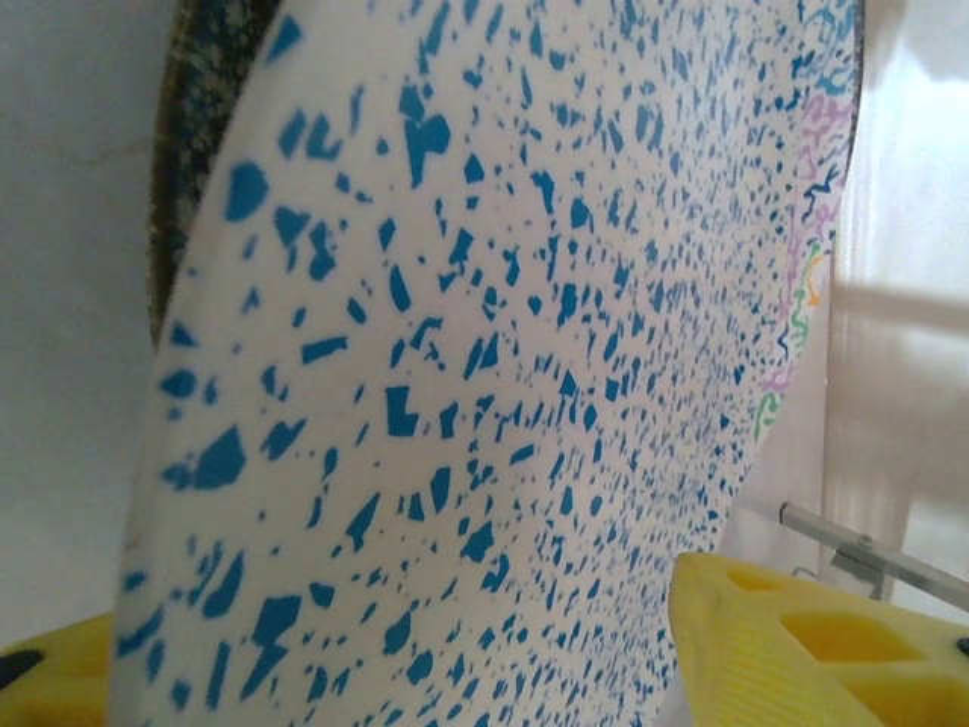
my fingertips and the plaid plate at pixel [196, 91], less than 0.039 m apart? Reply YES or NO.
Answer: NO
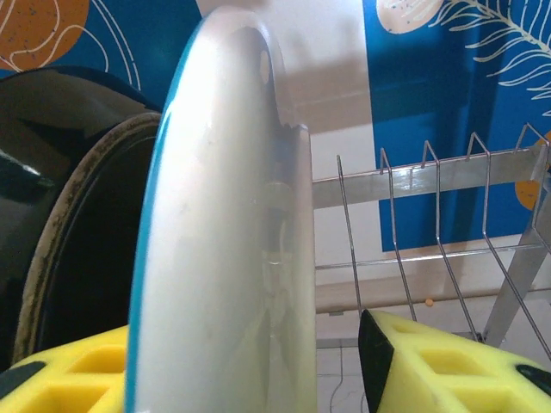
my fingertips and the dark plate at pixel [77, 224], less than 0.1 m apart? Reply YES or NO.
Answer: YES
